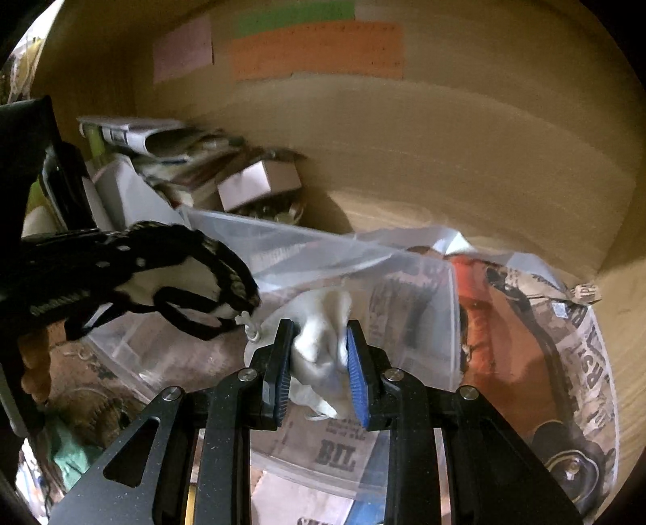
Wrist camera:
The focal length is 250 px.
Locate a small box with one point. [258, 181]
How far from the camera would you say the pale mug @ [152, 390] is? I don't see a pale mug.
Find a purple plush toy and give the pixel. There isn't a purple plush toy in this view.
